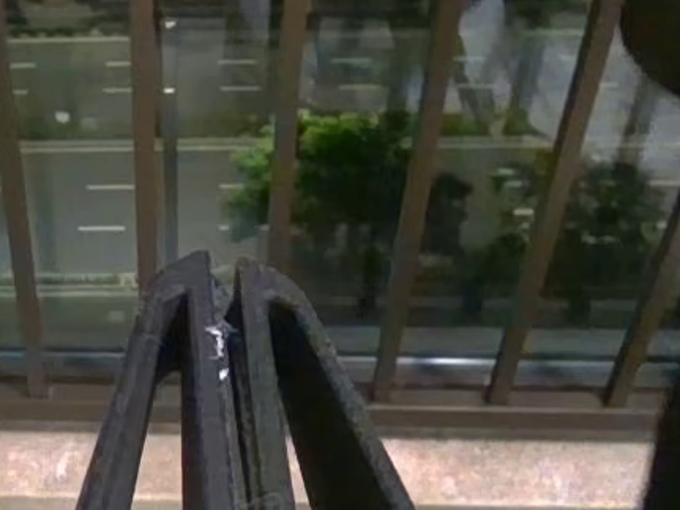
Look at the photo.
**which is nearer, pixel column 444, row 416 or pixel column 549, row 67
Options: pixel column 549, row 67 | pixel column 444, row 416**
pixel column 549, row 67

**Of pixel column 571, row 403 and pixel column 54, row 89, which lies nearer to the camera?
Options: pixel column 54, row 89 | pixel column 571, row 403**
pixel column 54, row 89

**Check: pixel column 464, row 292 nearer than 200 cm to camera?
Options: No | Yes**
Yes

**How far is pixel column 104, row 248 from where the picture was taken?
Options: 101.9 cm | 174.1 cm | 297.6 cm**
101.9 cm

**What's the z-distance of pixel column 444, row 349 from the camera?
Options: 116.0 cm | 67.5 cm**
116.0 cm

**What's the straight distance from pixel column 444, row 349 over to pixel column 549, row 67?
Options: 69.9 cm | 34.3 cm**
34.3 cm

